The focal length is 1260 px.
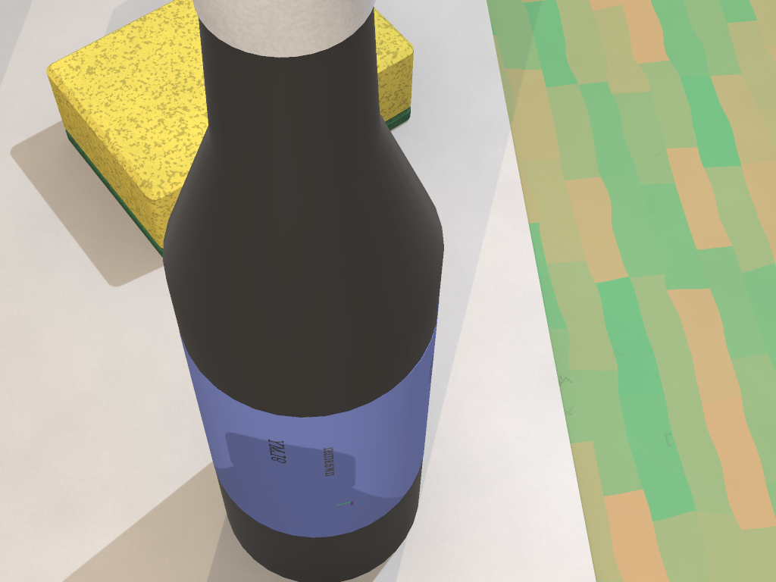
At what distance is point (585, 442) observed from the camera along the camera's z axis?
0.40 metres

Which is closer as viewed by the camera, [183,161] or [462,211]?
[183,161]

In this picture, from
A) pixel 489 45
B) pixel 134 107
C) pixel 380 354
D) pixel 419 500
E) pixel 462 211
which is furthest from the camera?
pixel 489 45

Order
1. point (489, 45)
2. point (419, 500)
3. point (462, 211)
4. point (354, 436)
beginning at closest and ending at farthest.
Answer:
1. point (354, 436)
2. point (419, 500)
3. point (462, 211)
4. point (489, 45)

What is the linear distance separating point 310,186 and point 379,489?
0.394 feet

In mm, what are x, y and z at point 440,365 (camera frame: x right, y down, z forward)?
(17, 24, 409)

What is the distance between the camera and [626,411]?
1.323ft

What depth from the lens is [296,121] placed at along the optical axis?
0.21 meters

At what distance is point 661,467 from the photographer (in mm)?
393

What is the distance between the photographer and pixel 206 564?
0.37 meters

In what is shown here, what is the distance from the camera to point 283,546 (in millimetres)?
348

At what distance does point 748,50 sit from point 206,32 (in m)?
0.33

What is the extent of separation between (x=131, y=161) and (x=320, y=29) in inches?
8.72

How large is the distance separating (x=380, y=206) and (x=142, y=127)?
19.2 centimetres

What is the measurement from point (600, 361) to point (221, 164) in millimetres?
214

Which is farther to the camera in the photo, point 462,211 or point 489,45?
point 489,45

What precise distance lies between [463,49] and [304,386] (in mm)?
251

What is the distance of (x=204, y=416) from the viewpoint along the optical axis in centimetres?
30.6

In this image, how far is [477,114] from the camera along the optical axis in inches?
18.24

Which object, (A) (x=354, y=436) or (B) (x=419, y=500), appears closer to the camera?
(A) (x=354, y=436)

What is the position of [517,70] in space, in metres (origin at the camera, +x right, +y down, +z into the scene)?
(0.049, -0.084, 0.476)

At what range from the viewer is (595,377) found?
1.343 ft

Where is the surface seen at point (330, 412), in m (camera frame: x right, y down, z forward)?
(-0.013, 0.026, 0.272)
